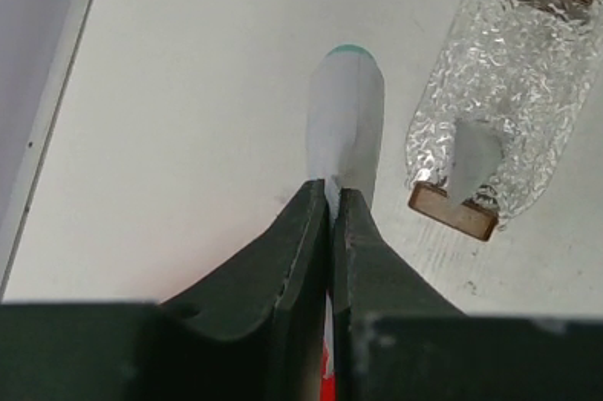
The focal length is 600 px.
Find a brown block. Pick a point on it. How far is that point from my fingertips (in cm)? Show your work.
Where the fingertips would meet: pixel (333, 200), depth ≈ 14.9 cm
Brown block: pixel (467, 216), depth ≈ 40.0 cm
Ahead = object depth - fingertip depth = 40.0 - 14.9 = 25.1 cm
Right of the fingertips ≈ 8.1 cm
Down from the fingertips ≈ 4.0 cm
Distance = √(ahead² + right² + down²) = √(25.1² + 8.1² + 4.0²) = 26.7 cm
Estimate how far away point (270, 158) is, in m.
0.533
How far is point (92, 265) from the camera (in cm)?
58.5
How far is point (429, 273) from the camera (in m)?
0.490
